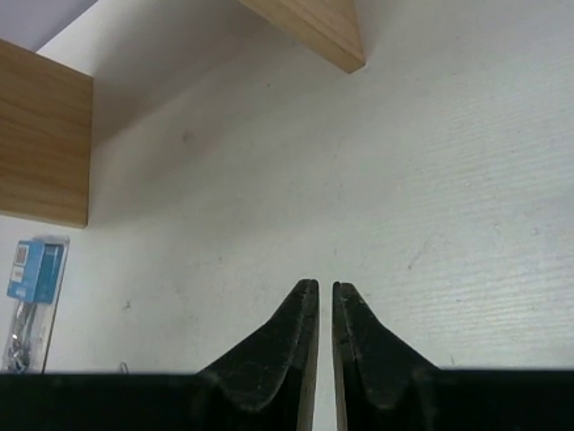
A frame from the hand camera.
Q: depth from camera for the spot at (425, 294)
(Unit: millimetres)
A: approximately 293 millimetres
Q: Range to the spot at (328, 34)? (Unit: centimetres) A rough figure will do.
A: approximately 33 centimetres
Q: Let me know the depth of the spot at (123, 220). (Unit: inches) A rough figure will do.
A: approximately 21 inches
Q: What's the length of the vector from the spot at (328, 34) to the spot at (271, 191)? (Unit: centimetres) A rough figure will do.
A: approximately 13 centimetres
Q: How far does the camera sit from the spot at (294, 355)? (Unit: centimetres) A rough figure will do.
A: approximately 9 centimetres
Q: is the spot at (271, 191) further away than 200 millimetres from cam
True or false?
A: true
